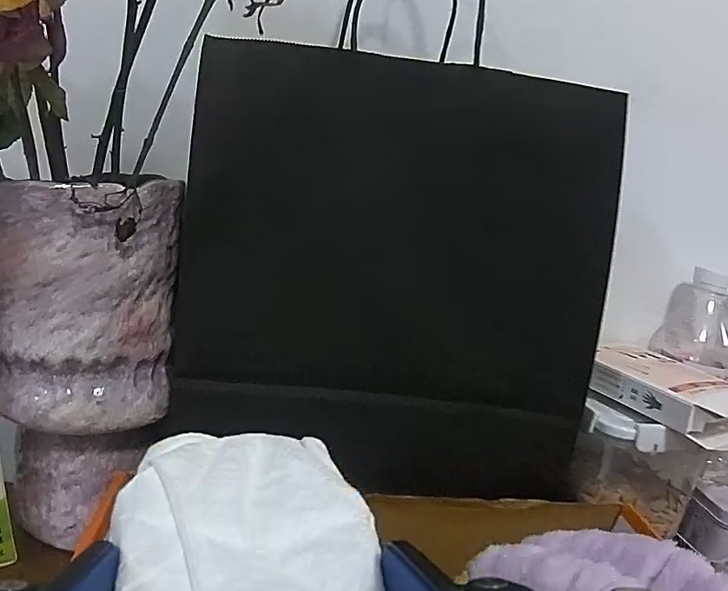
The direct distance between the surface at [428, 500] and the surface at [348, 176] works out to 19.6 cm.
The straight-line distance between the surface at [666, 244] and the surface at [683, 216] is 3.0 cm.
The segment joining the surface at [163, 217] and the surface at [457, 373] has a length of 19.4 cm.
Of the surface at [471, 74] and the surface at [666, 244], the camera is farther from the surface at [666, 244].
